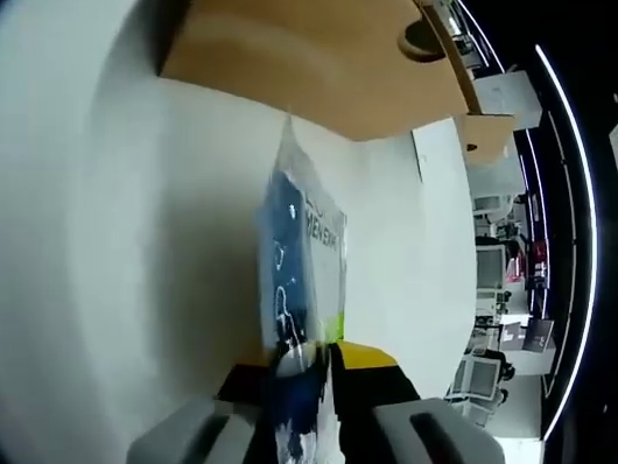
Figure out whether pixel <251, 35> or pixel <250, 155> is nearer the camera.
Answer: Pixel <251, 35>.
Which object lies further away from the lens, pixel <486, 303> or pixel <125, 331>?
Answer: Pixel <486, 303>.
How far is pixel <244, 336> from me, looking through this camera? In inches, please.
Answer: 4.2 inches.
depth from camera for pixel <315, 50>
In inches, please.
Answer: 3.2 inches.
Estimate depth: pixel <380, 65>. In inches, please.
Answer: 3.6 inches.
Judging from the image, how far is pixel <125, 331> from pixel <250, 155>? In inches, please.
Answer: 3.9 inches.
